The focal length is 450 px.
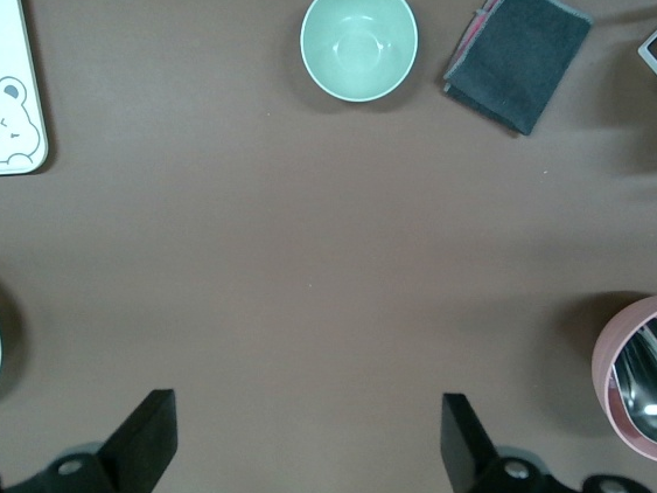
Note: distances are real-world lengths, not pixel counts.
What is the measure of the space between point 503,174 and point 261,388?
0.402m

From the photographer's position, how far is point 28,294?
58.4cm

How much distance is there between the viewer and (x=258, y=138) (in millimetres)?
528

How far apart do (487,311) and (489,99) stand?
0.824 feet

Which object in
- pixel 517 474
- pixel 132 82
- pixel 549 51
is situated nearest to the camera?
pixel 517 474

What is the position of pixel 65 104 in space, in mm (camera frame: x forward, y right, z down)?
(532, -308, -166)

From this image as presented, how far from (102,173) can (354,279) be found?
33.0 cm

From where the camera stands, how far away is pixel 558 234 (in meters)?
0.530

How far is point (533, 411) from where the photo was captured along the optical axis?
0.576 meters

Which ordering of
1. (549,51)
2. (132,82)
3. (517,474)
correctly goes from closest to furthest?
(517,474), (549,51), (132,82)

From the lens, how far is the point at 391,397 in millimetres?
583

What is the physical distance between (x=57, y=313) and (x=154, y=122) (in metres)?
0.278

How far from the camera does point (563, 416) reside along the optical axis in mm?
575

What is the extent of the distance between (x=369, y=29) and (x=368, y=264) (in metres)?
0.266

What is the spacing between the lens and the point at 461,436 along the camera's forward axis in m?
0.121

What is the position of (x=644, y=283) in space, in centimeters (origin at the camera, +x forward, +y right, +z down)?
(53.6, 38.6, 4.5)

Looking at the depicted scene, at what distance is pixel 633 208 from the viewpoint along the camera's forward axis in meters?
0.520

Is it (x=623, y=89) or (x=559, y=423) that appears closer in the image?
(x=623, y=89)

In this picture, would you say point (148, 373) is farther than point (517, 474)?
Yes

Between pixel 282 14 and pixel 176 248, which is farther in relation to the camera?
pixel 176 248

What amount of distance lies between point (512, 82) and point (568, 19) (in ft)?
0.296

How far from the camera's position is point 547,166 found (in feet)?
1.692

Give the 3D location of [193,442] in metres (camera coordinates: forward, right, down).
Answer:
(0.612, -0.181, 0.262)
